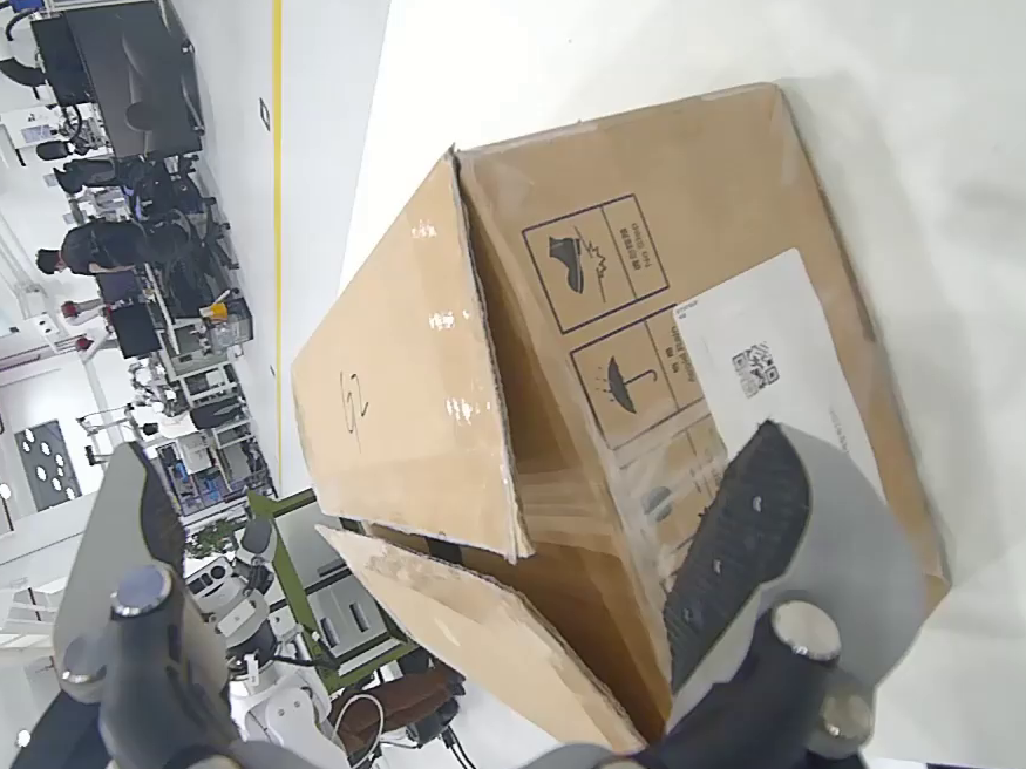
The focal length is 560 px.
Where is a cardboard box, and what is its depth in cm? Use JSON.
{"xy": [537, 376], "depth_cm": 15.8}
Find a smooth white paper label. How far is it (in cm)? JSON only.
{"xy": [756, 338], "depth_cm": 18.6}
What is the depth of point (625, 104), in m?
0.288
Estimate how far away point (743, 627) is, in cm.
7.6
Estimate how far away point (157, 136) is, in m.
3.751
